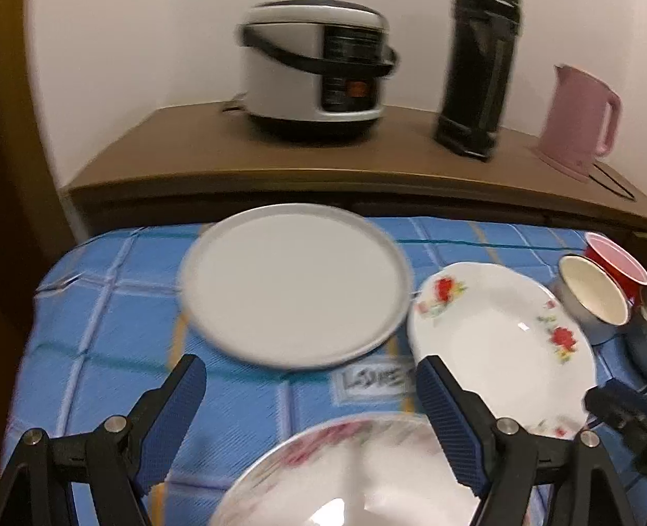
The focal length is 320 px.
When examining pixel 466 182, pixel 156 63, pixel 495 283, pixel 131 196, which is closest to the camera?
pixel 495 283

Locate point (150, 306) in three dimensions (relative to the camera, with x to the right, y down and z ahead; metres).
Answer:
(-0.143, 0.035, 0.235)

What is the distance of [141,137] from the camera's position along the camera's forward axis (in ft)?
1.435

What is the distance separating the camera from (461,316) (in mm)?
250

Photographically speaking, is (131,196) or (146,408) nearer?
(146,408)

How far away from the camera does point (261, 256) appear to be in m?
0.294

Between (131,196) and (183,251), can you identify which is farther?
(131,196)

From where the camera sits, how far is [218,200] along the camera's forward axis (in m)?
0.358

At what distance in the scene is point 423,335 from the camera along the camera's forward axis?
212 mm

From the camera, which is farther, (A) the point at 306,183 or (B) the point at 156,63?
(B) the point at 156,63

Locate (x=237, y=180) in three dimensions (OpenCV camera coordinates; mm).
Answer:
(-95, -94, 343)

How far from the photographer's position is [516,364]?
221mm

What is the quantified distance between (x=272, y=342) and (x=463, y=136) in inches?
16.41

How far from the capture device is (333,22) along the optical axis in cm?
29.7

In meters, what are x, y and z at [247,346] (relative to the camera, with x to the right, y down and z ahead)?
(-0.053, 0.059, 0.217)

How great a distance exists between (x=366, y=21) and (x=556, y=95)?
0.460 metres

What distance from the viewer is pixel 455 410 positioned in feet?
0.258

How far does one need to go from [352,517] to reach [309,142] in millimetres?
416

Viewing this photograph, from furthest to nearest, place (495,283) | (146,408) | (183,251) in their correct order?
(183,251) → (495,283) → (146,408)

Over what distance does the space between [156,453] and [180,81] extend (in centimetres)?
73.5

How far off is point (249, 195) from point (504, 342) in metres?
0.307

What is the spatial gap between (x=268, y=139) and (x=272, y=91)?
0.076 meters

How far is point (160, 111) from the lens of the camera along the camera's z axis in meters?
0.576
